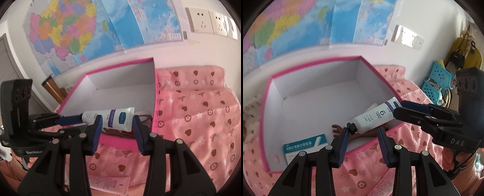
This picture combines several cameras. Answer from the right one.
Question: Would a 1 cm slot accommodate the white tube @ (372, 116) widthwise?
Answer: No.

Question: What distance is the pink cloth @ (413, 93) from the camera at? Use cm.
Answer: The pink cloth @ (413, 93) is at a depth of 39.3 cm.

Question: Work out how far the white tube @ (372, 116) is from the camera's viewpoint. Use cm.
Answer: In this image, the depth of the white tube @ (372, 116) is roughly 12.7 cm.

